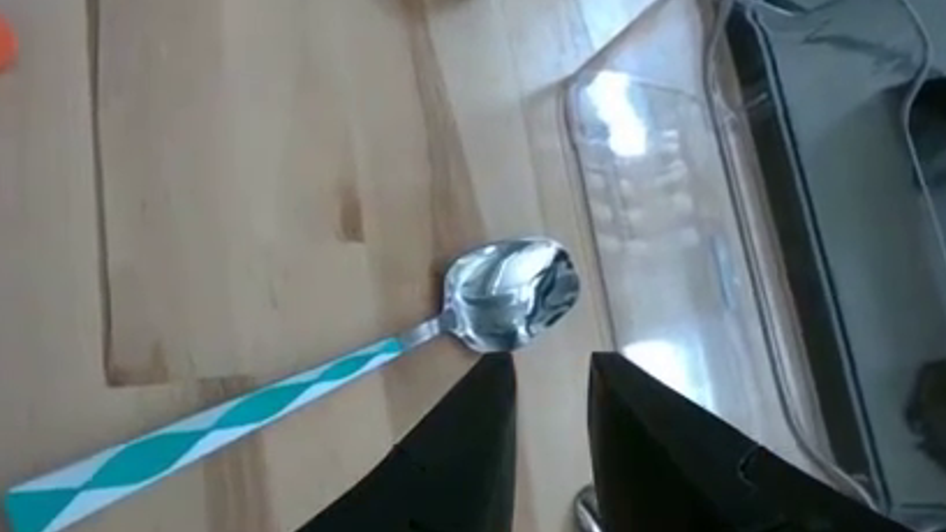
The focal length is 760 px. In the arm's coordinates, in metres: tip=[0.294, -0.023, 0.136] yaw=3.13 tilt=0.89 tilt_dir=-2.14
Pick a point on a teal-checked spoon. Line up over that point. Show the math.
Teal-checked spoon: at (223, 440)
Going straight down, the gripper lands at: (256, 471)
Offset right in the picture ≈ -0.014 m
Offset up in the picture ≈ 0.007 m
Picture right, in the arm's axes = (cos(yaw), sin(yaw)) = (cos(3.13), sin(3.13)) = (-1.000, 0.012)
Picture up, in the arm's axes = (-sin(yaw), cos(yaw)) = (-0.012, -1.000)
Move = offset right × picture right + offset up × picture up = -0.014 × (-1.000, 0.012) + 0.007 × (-0.012, -1.000) = (0.014, -0.007) m
New position = tip + move = (0.294, -0.023) + (0.014, -0.007) = (0.308, -0.030) m
Distance to move = √(0.014² + (-0.007)²) = 0.016 m
Already lined up (within 0.02 m)? 0.016 < 0.02, so yes
